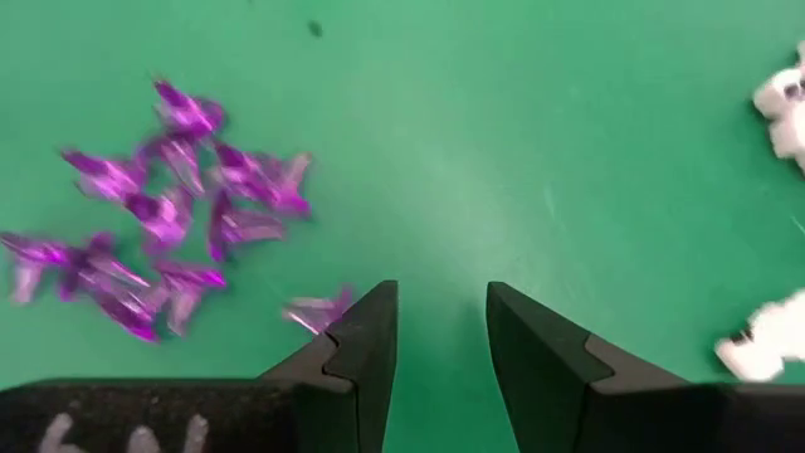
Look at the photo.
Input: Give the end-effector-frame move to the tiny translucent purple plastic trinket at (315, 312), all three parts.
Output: Shift 3.8 centimeters to the left, 1.3 centimeters down and 1.4 centimeters forward.
